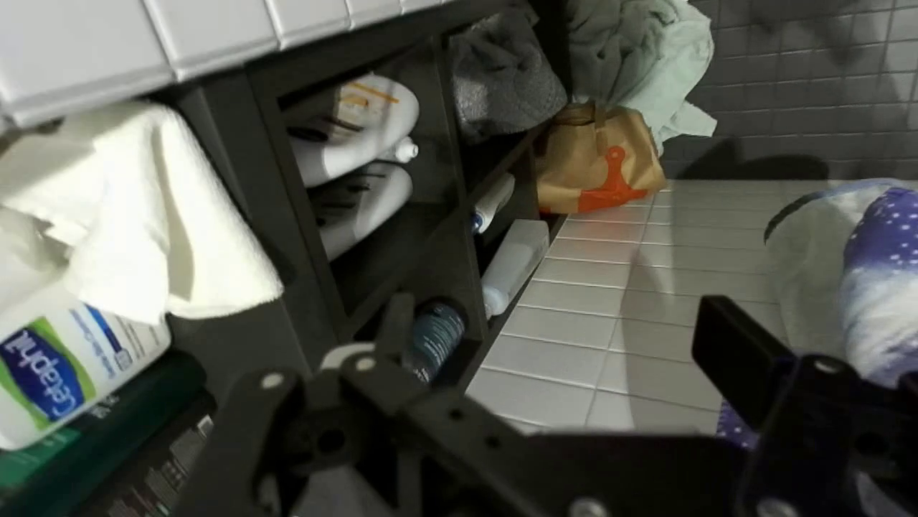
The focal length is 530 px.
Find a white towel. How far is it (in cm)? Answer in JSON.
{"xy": [112, 178], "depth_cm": 29.2}
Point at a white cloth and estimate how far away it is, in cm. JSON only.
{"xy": [642, 42], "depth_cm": 97.7}
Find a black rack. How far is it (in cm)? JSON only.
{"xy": [422, 257], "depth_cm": 55.8}
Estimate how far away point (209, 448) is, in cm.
8.9
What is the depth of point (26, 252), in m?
0.37
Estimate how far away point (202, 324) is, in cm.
42.6
